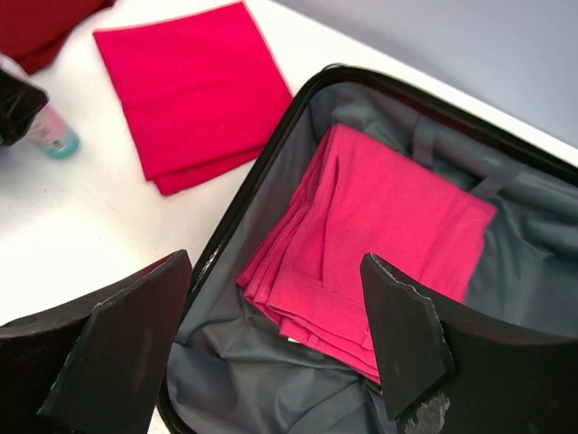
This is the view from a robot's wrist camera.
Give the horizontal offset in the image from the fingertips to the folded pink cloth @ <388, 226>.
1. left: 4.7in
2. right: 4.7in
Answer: 2.
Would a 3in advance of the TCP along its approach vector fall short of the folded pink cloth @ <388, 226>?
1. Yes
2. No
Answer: 1.
